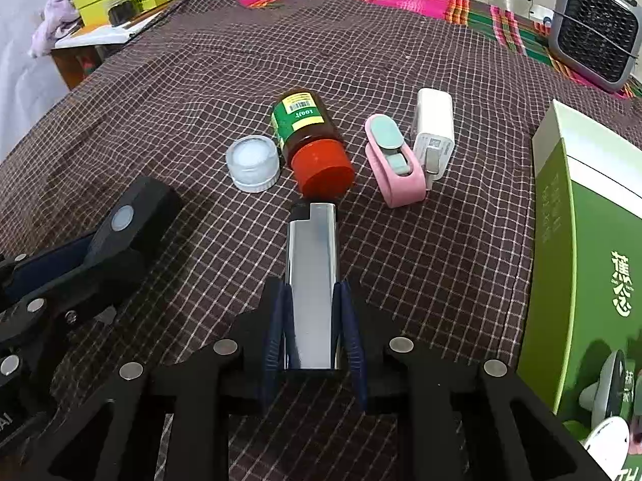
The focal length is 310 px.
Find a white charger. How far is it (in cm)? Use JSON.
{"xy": [433, 130], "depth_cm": 13.6}
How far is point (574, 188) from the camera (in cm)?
14.0
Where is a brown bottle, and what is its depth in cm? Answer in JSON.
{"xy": [308, 132], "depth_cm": 14.4}
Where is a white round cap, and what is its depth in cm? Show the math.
Position in the image: (252, 164)
Opposite edges: (229, 171), (279, 157)
Apparent size = √((279 - 229)² + (171 - 157)²) = 52 px
Real size ≈ 2.6 cm
Distance from the camera = focal length · real size / apparent size = 310 · 2.6 / 52 = 15.5 cm
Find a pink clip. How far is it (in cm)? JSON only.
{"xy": [394, 163], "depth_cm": 14.3}
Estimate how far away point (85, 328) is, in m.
0.12
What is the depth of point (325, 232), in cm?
13.0
